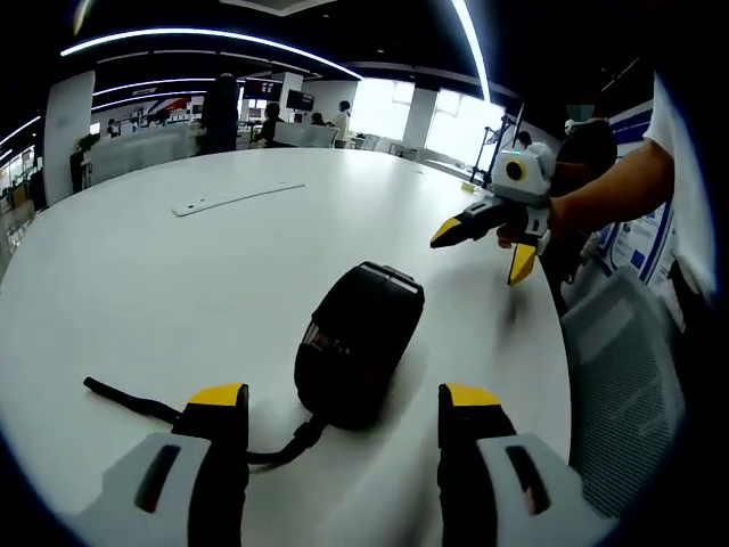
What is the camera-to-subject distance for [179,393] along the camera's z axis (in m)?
0.11

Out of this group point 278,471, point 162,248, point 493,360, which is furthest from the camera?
point 162,248

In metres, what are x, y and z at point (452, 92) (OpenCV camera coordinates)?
(2.246, -4.268, 3.905)

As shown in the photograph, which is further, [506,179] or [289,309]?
[506,179]

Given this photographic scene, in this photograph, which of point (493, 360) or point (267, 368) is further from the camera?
point (493, 360)

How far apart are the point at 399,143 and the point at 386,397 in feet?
19.71

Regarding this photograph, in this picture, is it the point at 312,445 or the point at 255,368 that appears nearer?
the point at 312,445

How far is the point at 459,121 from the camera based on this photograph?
4.10m

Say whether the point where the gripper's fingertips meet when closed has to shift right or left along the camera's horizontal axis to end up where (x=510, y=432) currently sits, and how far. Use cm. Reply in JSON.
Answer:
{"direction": "right", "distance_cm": 5.3}

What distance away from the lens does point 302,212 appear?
0.38 metres

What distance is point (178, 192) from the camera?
0.38 metres

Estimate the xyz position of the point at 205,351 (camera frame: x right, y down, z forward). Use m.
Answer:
(-0.107, 0.051, 0.143)

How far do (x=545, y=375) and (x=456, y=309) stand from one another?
0.13 meters

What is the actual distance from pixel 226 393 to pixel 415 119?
20.036 feet

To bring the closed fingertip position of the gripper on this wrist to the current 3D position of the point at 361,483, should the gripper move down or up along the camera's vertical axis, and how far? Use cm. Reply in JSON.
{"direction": "down", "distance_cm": 5.5}

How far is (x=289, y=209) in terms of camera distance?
380 millimetres

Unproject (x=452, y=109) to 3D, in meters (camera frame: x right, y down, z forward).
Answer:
(2.213, -3.820, 4.078)

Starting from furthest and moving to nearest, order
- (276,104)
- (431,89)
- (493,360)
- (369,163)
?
1. (431,89)
2. (276,104)
3. (369,163)
4. (493,360)

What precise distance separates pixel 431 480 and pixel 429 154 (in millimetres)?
5744

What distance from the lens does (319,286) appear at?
0.23 metres

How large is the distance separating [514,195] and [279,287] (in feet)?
0.96

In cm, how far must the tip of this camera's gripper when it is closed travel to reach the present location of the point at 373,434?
3.9

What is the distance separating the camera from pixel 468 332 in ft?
0.72

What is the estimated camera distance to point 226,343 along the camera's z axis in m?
0.15

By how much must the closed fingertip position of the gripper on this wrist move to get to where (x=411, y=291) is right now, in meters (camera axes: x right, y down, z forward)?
(0.024, -0.053, -0.003)

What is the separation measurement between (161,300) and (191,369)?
3.35 inches

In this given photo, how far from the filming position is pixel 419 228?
429 mm
